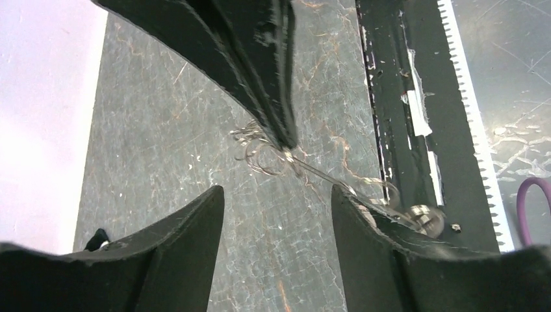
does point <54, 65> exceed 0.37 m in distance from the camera yes
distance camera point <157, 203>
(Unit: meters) 0.568
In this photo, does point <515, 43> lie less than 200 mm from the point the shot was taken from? no
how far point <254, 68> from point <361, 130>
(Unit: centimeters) 33.4
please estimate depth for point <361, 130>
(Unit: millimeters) 422
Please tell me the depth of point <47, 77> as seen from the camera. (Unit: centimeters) 69.1
